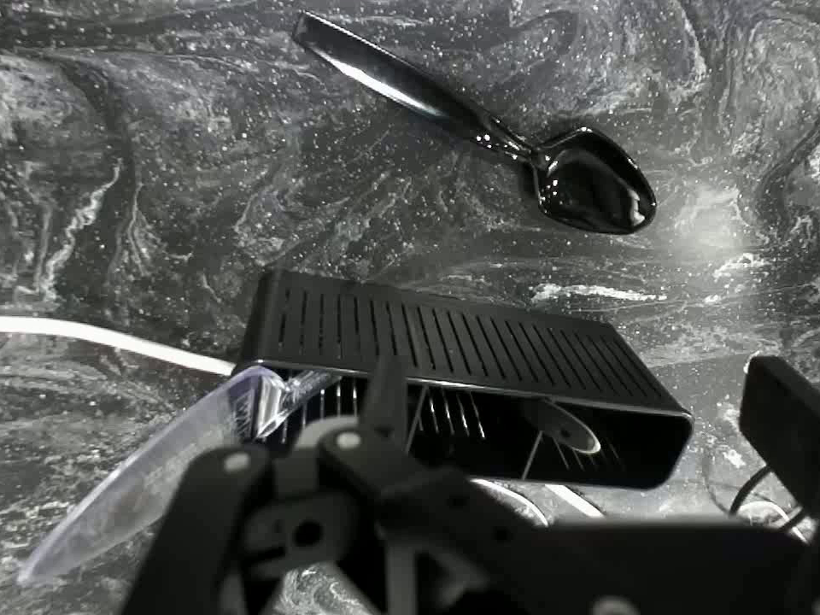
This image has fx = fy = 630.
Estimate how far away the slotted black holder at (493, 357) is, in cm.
33.8
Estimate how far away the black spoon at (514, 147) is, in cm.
36.5
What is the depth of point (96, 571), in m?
0.488
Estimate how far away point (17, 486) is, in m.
0.437
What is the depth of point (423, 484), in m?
0.095
